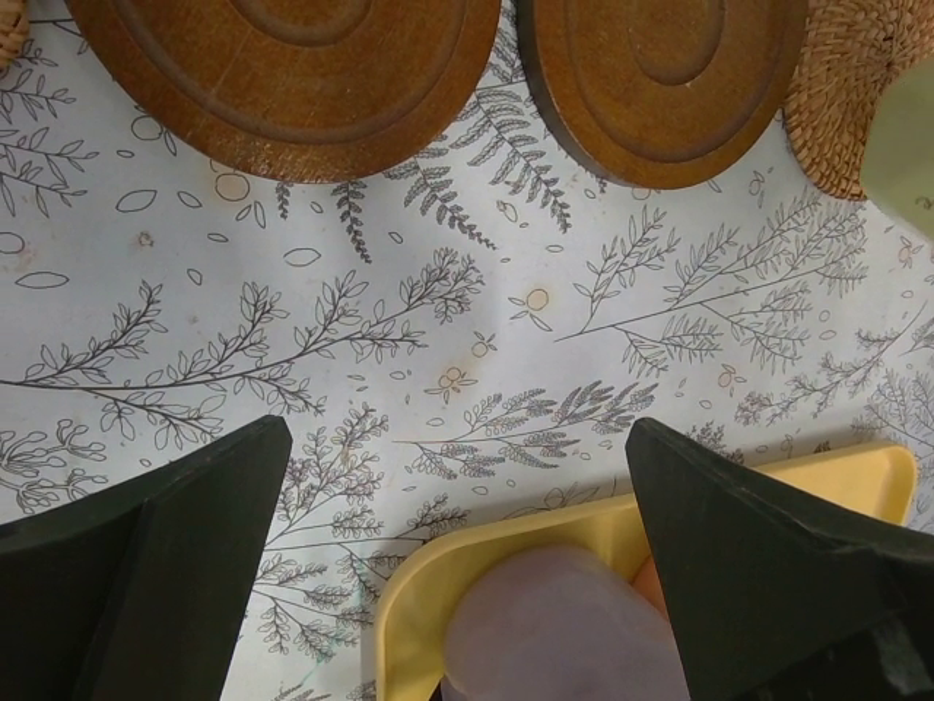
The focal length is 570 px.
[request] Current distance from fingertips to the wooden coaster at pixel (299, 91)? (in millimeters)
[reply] 98 mm
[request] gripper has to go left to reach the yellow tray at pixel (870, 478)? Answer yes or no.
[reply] no
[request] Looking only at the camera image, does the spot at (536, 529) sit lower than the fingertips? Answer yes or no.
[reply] yes
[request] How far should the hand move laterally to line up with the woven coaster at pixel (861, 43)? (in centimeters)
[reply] 15.6 cm to the right
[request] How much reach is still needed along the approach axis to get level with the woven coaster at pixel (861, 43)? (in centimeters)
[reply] 15.2 cm
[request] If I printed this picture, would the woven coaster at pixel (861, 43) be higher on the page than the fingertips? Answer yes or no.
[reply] yes
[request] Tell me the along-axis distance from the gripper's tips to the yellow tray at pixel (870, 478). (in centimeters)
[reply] 6.9 cm
